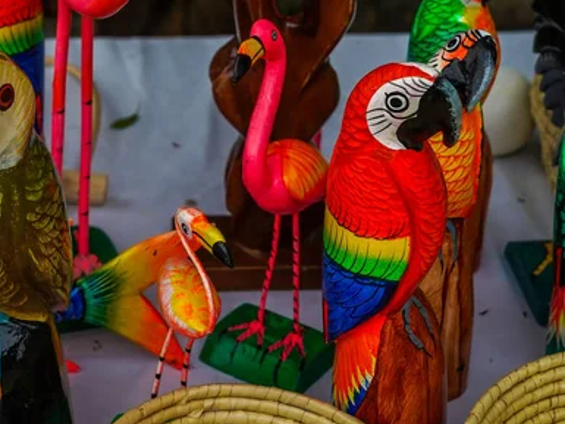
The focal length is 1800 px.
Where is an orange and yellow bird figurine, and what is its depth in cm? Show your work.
Location: (190, 288)
Opposite edges: (156, 396), (200, 212)
Size in the image = sqrt((200 - 156)**2 + (396 - 212)**2) = 189 px
Actual size ~ 13.5 cm
Depth = focal length * actual size / size in the image = 1800 * 13.5 / 189 = 128.6 cm
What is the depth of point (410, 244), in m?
1.248
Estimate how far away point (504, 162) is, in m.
1.674
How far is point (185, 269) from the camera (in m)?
1.303
